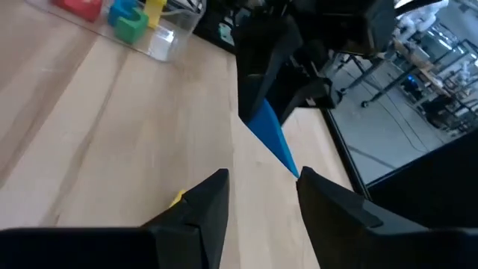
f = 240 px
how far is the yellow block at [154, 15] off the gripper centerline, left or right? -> left by 161 millimetres
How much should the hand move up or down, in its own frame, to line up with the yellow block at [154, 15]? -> up by 103 millimetres
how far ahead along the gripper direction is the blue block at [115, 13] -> about 334 millimetres
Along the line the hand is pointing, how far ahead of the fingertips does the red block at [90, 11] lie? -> about 326 millimetres
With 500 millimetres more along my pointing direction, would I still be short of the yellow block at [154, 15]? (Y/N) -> N
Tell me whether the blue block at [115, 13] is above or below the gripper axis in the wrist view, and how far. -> up by 102 millimetres
